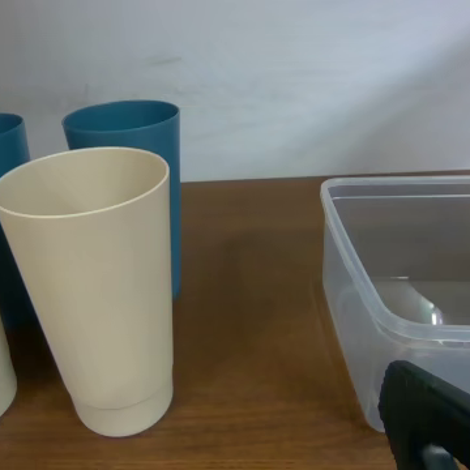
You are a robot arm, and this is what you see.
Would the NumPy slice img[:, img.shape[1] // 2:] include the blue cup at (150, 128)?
No
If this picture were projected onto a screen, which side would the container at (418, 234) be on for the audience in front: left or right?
Right
